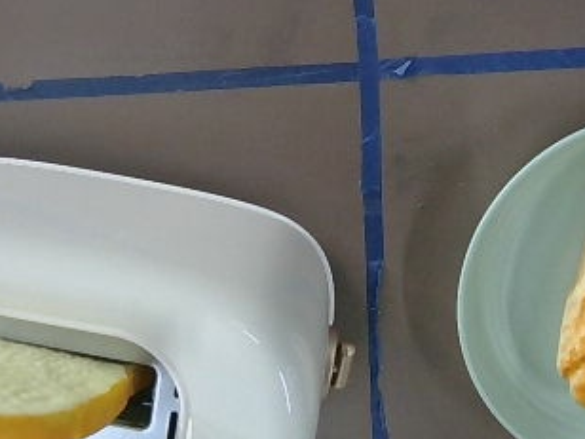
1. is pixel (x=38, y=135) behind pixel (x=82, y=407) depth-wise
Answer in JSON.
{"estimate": true}
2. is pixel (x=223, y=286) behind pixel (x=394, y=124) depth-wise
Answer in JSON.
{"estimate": false}
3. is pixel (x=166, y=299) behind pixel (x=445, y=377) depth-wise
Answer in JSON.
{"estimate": false}
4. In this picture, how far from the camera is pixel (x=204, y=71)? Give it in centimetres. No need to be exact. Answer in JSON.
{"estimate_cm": 46}
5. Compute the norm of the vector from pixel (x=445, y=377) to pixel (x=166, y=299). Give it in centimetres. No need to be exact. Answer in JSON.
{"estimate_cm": 22}
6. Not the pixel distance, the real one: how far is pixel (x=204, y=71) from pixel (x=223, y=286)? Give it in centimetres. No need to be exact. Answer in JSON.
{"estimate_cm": 16}
